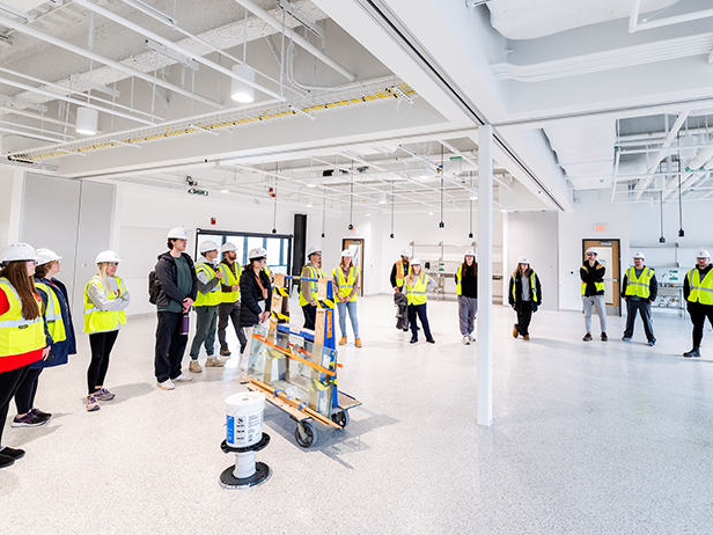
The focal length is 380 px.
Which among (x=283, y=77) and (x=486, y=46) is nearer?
(x=486, y=46)

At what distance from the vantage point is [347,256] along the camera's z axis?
564 cm

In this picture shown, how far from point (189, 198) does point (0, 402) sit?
751cm

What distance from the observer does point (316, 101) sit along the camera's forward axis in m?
3.59

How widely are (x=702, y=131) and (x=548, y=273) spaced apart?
5068 mm

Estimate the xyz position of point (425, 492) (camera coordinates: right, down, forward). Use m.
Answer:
(0.41, 1.31, 2.17)

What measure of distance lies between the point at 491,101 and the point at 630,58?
3.10 ft

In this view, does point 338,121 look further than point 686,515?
Yes

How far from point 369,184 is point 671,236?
8026 millimetres

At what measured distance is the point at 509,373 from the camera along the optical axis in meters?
4.34

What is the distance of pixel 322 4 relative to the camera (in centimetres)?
190

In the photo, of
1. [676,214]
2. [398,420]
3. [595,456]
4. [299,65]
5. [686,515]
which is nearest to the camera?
[686,515]

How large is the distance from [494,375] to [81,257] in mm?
7131

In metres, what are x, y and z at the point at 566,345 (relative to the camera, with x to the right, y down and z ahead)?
(3.35, 1.24, 5.65)

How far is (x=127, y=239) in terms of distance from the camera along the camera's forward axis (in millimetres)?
8640

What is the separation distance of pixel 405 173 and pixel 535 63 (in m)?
4.33

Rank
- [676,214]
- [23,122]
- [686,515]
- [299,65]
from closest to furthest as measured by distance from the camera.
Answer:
[686,515]
[299,65]
[23,122]
[676,214]

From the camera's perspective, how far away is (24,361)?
106 inches

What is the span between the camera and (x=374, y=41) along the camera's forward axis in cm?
215

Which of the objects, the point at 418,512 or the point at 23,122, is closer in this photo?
the point at 418,512

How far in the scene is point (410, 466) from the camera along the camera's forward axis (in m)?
2.45

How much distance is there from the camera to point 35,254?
2841 millimetres

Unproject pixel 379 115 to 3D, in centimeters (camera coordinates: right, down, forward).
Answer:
(26, -158, 391)
